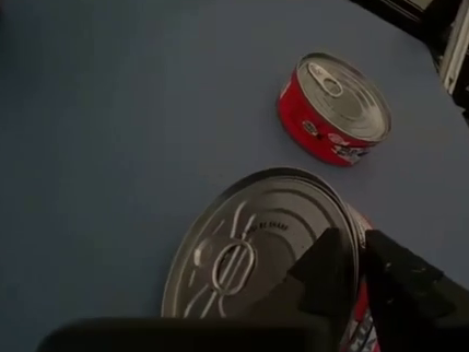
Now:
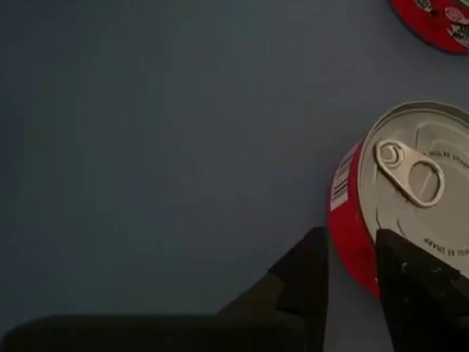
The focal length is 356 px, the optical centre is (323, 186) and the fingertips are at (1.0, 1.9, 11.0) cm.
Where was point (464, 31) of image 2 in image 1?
[344, 150]
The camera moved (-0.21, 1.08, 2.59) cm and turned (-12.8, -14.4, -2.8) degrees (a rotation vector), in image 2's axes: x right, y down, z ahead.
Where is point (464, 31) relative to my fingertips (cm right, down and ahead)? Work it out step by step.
In image 1: (344, 150)
Lens distortion: small
Corrected for the turn = (344, 150) rotated by (12.8, 14.4, 2.8) degrees = (445, 65)
Shift in y = 65 − 31 = 34 px
Pixels from centre = 65 − 186 = -121 px
Depth = (focal length × move down − pixels from centre × move ahead) / shift = (356 × 1.08 − (-121) × 2.59) / 34 = (384.48 − (-313.39)) / 34 = 697.87 / 34 = 20.5 cm
Right of the camera = (x − centre x) × depth / focal length = (464 − 323) × 20.5 / 356 = 8.1 cm
Down from the camera = (y − centre y) × depth / focal length = (31 − 186) × 20.5 / 356 = -8.9 cm
Offset = (right, down, depth) − fingertips = (8.1, -8.9, 20.5) − (1.0, 1.9, 11.0) = (7.1, -10.8, 9.5) cm
Between the fingers? no
